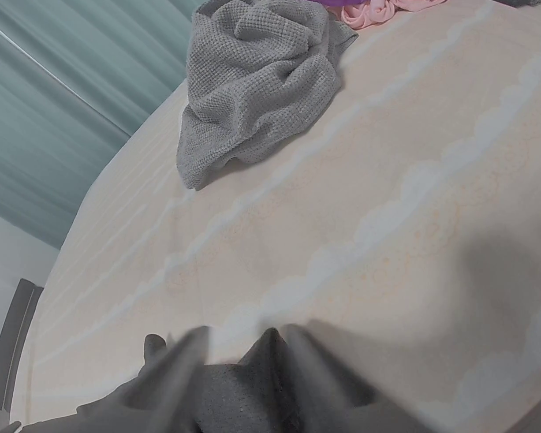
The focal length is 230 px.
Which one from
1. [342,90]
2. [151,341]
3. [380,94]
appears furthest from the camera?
[342,90]

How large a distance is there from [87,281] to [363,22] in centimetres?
53.8

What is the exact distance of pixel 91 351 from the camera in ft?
0.617

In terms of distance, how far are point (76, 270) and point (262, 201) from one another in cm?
48.4

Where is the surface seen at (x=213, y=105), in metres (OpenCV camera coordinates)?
(-0.044, -0.089, 0.166)

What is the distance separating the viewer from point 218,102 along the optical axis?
0.527ft

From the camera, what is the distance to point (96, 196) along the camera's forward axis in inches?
26.93

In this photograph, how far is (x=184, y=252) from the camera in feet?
0.588

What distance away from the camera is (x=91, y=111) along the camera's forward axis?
110.6 cm

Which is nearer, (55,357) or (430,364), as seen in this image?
(430,364)

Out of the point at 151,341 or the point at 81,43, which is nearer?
the point at 151,341

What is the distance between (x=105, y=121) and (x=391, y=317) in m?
1.683

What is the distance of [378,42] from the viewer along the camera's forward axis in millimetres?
181

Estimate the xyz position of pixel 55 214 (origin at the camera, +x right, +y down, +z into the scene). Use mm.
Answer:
(-1938, -3, 1529)

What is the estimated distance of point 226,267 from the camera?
14.4 centimetres

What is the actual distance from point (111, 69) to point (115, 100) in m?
0.198

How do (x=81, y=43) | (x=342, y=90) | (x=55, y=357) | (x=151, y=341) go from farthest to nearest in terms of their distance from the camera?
(x=81, y=43), (x=55, y=357), (x=342, y=90), (x=151, y=341)

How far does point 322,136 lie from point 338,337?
12.6cm

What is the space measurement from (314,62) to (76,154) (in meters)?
1.825

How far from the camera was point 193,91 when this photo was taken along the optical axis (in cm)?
17.8

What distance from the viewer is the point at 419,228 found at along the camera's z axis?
91mm

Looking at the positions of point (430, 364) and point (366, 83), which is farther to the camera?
point (366, 83)

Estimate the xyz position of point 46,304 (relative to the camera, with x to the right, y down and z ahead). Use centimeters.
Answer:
(-65.6, 27.1, 45.8)
